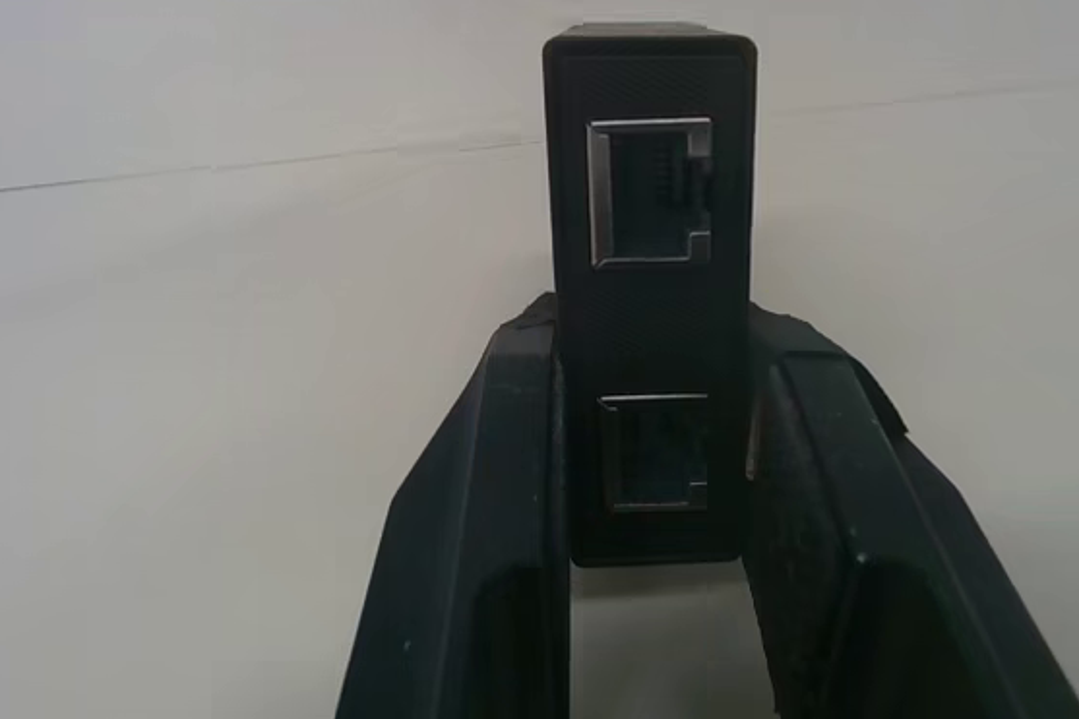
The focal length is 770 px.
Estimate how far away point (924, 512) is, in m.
0.060
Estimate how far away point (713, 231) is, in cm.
7.9
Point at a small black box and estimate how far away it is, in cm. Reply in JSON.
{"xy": [649, 297], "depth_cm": 7.9}
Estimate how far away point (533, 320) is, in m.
0.088
